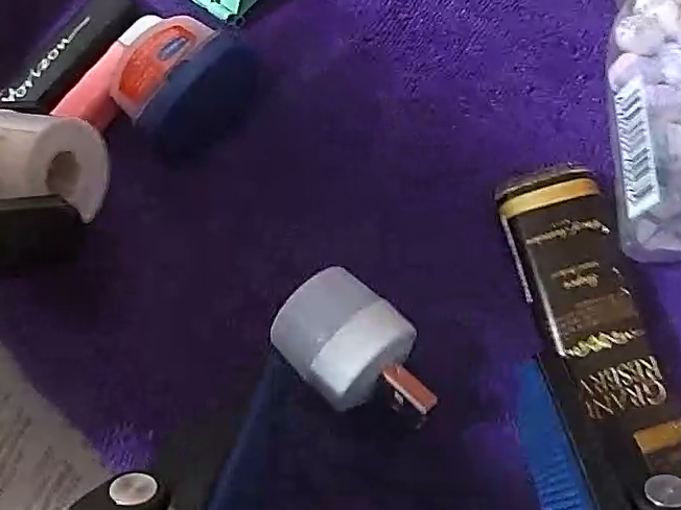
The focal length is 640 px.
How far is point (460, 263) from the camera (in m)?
0.144
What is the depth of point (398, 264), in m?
0.146
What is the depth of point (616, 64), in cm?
13.8
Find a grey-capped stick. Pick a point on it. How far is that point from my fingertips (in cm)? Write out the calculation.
Where the fingertips would meet: at (405, 381), depth ~ 12.9 cm
Grey-capped stick: at (351, 341), depth ~ 11.7 cm
Ahead = object depth - fingertip depth = 11.7 - 12.9 = -1.2 cm
Right of the fingertips ~ -1.0 cm
Down from the fingertips ~ -1.1 cm
Total distance = sqrt(ahead**2 + right**2 + down**2) = sqrt((-1.2)**2 + (-1.0)**2 + (-1.1)**2) = 1.9 cm
